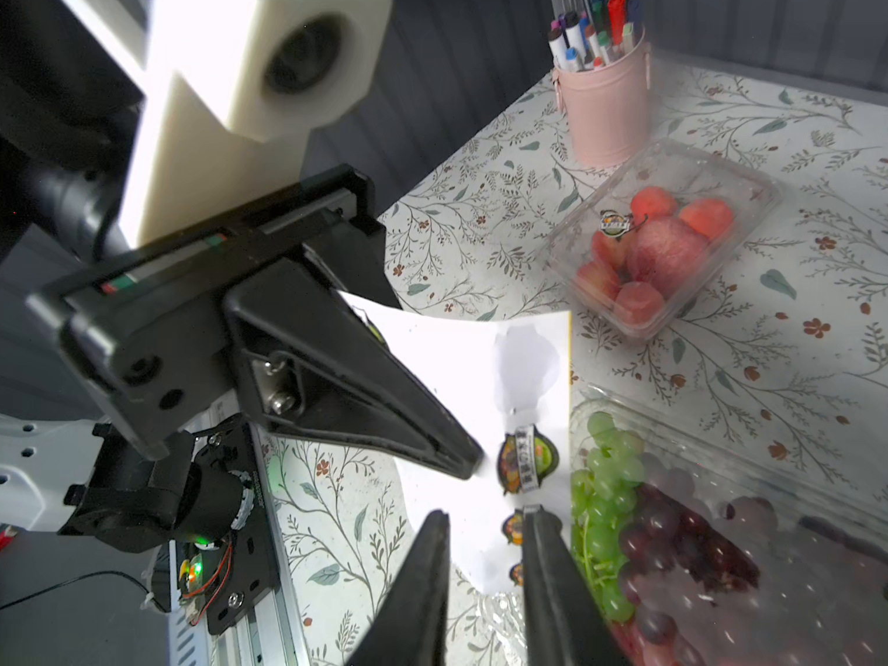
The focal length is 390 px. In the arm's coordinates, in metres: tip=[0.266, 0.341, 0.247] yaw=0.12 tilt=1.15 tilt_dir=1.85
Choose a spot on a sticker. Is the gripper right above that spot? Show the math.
Sticker: pixel (529, 457)
Going straight down, the gripper lands at: (520, 549)
Gap right in the picture ≈ 0.010 m
Gap up in the picture ≈ 0.016 m
Picture right, in the arm's axes = (cos(yaw), sin(yaw)) = (cos(0.12), sin(0.12)) = (0.993, 0.120)
Picture up, in the arm's axes = (-sin(yaw), cos(yaw)) = (-0.120, 0.993)
Move = gap right × picture right + gap up × picture up = 0.010 × (0.993, 0.120) + 0.016 × (-0.120, 0.993) = (0.008, 0.017) m
New position = tip + move = (0.266, 0.341) + (0.008, 0.017) = (0.274, 0.358) m
Distance to move = √(0.008² + 0.017²) = 0.019 m
Lined up (within 0.02 m)? 0.019 < 0.02, so yes
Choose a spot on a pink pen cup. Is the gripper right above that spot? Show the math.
Pink pen cup: pixel (604, 97)
Going straight down, the gripper lands at: (520, 549)
Gap right in the picture ≈ 0.078 m
Gap up in the picture ≈ 0.407 m
Picture right, in the arm's axes = (cos(yaw), sin(yaw)) = (cos(0.12), sin(0.12)) = (0.993, 0.120)
Picture up, in the arm's axes = (-sin(yaw), cos(yaw)) = (-0.120, 0.993)
Move = gap right × picture right + gap up × picture up = 0.078 × (0.993, 0.120) + 0.407 × (-0.120, 0.993) = (0.029, 0.414) m
New position = tip + move = (0.266, 0.341) + (0.029, 0.414) = (0.295, 0.755) m
Distance to move = √(0.029² + 0.414²) = 0.415 m
Lined up (within 0.02 m)? 0.415 ≥ 0.02, so no
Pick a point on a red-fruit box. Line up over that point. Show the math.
Red-fruit box: pixel (639, 248)
Going straight down, the gripper lands at: (520, 549)
Gap right in the picture ≈ 0.072 m
Gap up in the picture ≈ 0.218 m
Picture right, in the arm's axes = (cos(yaw), sin(yaw)) = (cos(0.12), sin(0.12)) = (0.993, 0.120)
Picture up, in the arm's axes = (-sin(yaw), cos(yaw)) = (-0.120, 0.993)
Move = gap right × picture right + gap up × picture up = 0.072 × (0.993, 0.120) + 0.218 × (-0.120, 0.993) = (0.045, 0.225) m
New position = tip + move = (0.266, 0.341) + (0.045, 0.225) = (0.311, 0.566) m
Distance to move = √(0.045² + 0.225²) = 0.229 m
Lined up to begin with (within 0.02 m)? 0.229 ≥ 0.02, so no
